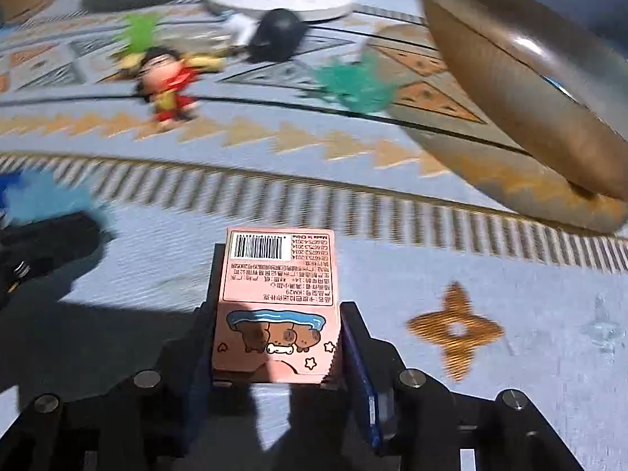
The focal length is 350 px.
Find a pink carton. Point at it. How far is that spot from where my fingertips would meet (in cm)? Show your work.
Where the fingertips would meet: pixel (277, 319), depth ≈ 12.9 cm
Pink carton: pixel (278, 308), depth ≈ 10.8 cm
Forward = object depth - fingertip depth = 10.8 - 12.9 = -2.1 cm
Right of the fingertips ≈ 0.0 cm
Down from the fingertips ≈ -1.0 cm
Total distance = √(forward² + right² + down²) = √((-2.1)² + 0.0² + (-1.0)²) = 2.3 cm
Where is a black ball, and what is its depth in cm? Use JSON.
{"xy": [281, 29], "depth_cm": 21.3}
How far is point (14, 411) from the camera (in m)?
0.10
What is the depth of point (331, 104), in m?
0.20
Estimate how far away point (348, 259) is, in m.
0.14
